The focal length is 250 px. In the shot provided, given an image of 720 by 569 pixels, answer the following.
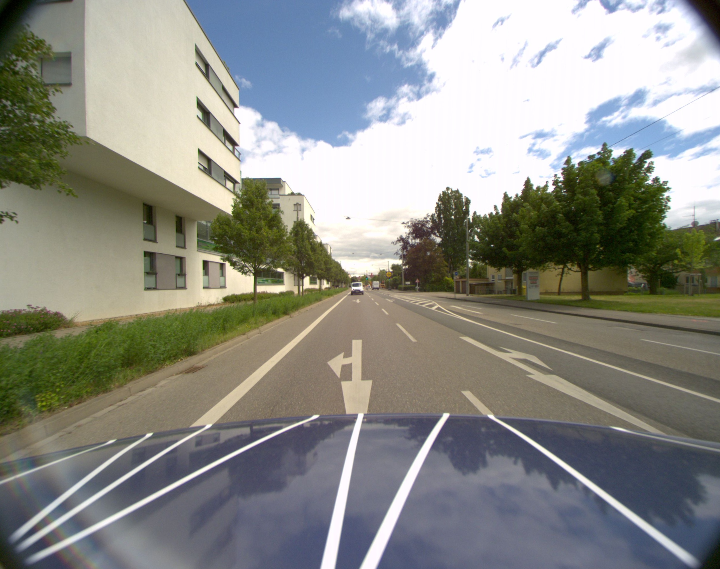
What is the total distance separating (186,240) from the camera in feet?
59.4

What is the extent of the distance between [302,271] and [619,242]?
2245 centimetres

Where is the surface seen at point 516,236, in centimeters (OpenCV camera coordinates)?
(1358, -440, 2209)

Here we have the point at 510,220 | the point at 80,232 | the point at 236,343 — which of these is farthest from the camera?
the point at 510,220

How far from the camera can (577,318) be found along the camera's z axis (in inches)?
494

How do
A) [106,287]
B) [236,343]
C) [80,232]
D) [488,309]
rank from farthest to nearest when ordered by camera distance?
[488,309]
[106,287]
[80,232]
[236,343]

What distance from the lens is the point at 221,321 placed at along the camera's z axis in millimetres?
8221

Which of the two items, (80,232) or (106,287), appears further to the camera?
(106,287)

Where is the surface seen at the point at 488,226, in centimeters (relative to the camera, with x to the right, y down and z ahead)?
(1239, -590, 2469)

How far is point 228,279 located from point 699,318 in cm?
3013

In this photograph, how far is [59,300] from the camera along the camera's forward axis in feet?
34.3

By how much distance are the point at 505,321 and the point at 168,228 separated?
2028cm

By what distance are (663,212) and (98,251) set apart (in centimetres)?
3022

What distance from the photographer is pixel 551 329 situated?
9.09 meters

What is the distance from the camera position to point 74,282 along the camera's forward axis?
10991 mm

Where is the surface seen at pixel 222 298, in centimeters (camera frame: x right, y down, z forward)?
(-1257, 100, 2291)

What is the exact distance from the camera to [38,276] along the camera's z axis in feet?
32.1

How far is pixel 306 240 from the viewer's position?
77.1ft

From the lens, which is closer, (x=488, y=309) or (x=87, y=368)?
(x=87, y=368)

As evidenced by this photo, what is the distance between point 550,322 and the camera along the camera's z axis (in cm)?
1113

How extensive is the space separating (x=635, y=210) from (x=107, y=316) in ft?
95.6

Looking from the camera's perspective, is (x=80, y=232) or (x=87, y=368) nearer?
(x=87, y=368)

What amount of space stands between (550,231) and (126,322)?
24551 millimetres
